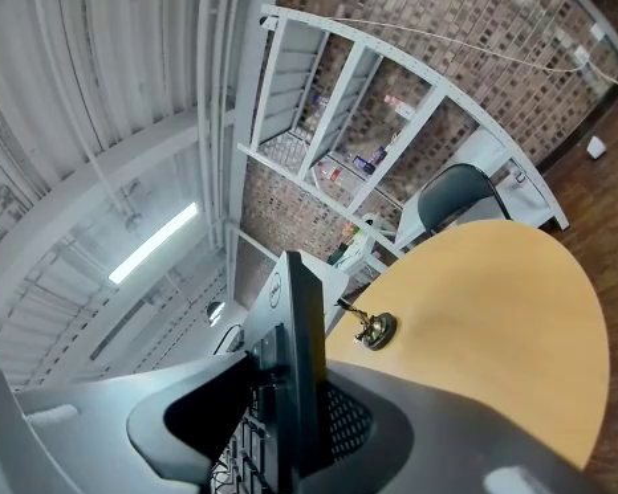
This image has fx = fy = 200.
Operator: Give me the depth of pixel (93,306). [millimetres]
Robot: 1727mm
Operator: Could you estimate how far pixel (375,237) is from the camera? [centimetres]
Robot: 143.4cm
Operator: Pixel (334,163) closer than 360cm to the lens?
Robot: Yes
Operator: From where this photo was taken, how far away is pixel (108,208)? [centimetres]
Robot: 142.3cm
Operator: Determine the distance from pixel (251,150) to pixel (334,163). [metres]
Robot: 0.820m
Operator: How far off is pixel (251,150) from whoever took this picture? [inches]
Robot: 55.1in
